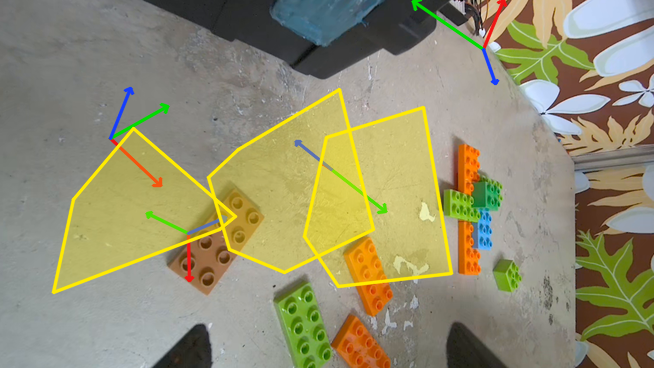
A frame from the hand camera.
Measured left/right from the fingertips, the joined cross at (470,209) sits 7.1 in right.
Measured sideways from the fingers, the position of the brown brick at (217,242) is 3.1 in left.
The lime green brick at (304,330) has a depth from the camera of 9.1 in.
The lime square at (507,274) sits 16.7 in from the gripper's fingertips.
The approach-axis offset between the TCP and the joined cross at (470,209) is 10.0 in.
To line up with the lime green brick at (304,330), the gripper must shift left.
